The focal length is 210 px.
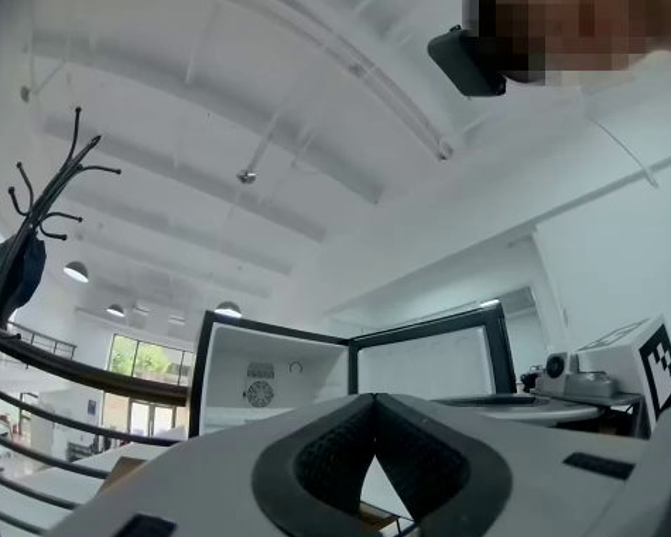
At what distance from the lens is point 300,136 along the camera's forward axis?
295.0 centimetres

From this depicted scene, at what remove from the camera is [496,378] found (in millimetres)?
381

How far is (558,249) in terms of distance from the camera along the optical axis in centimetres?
158.7

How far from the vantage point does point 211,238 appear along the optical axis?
4.52 metres

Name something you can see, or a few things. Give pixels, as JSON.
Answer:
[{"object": "white ceiling", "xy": [274, 61]}, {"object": "dark coat stand", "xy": [40, 216]}, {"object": "white wall", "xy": [612, 259]}]

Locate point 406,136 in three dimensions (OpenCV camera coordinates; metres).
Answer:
(0.944, -1.925, 2.736)

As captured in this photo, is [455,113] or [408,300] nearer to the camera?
[455,113]

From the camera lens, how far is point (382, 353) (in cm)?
67.5

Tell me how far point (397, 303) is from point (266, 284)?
12.268 feet

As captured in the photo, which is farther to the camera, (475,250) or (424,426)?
(475,250)

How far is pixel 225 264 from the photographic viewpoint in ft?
16.97

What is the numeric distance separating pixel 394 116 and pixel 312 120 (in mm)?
1109

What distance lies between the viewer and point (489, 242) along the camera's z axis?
212.1cm

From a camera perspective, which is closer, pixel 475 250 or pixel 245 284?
pixel 475 250

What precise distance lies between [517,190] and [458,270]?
1293 mm

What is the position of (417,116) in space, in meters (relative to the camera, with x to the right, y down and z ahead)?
(0.991, -2.030, 2.393)

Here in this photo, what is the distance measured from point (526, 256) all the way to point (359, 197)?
2.82 meters

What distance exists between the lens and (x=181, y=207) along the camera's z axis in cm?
380.8
